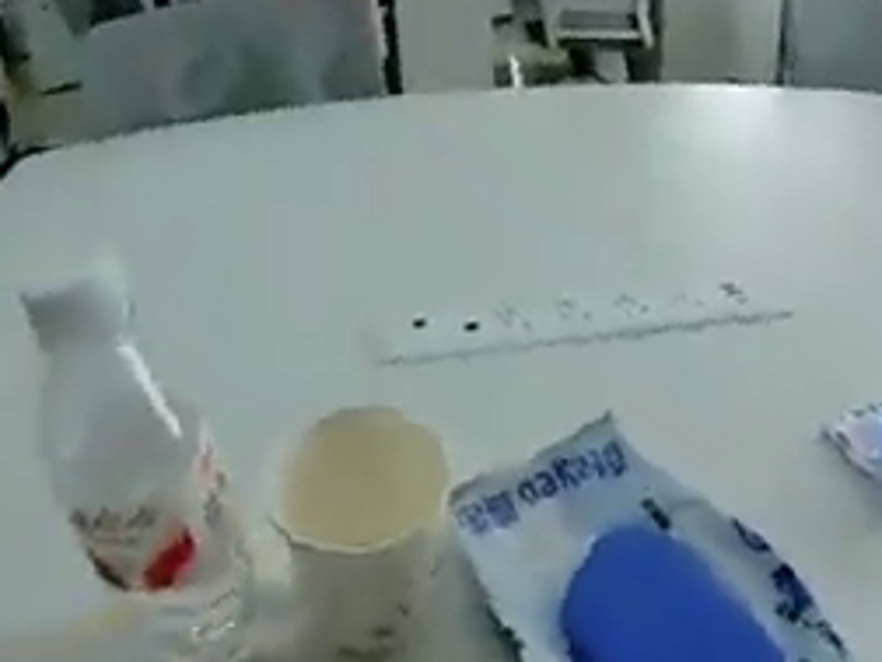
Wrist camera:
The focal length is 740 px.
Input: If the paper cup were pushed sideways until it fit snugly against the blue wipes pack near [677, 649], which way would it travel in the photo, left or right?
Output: Right
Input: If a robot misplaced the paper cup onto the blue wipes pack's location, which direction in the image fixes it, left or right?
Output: Left
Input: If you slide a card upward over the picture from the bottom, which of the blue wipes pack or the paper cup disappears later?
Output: The paper cup
